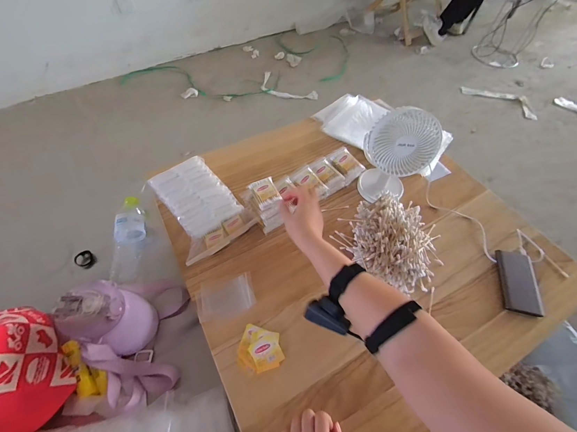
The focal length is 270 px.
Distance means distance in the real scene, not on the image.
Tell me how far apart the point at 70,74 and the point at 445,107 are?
2439 mm

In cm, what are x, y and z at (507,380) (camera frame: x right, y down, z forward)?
(68.6, 51.6, 85.6)

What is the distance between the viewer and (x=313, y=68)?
84.27 inches

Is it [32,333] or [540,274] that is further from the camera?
[540,274]

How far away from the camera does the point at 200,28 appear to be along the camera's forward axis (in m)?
2.005

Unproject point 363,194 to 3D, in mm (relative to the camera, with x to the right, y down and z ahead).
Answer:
(191, -55, 697)

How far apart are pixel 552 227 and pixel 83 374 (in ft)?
6.407

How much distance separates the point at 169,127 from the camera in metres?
1.582

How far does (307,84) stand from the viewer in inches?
73.32

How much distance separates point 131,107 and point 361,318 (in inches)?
72.56

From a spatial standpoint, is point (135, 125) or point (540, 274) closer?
point (540, 274)

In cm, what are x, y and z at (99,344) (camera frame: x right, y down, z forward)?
(-29.9, 20.4, 43.4)

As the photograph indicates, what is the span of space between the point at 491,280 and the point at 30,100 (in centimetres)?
241.2

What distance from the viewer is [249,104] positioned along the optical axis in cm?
181.8

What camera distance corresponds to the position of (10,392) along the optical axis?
398 mm

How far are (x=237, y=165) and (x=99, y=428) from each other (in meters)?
0.625

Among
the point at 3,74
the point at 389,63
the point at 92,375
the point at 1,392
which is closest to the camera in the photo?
the point at 1,392

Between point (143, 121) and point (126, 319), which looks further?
point (143, 121)

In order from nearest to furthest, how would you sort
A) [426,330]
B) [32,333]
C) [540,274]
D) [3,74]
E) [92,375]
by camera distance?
[426,330]
[32,333]
[92,375]
[540,274]
[3,74]

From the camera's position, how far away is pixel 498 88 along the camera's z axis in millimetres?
2066

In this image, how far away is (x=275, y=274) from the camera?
0.586m

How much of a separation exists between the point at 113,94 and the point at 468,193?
197.4cm

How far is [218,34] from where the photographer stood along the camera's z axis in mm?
2106
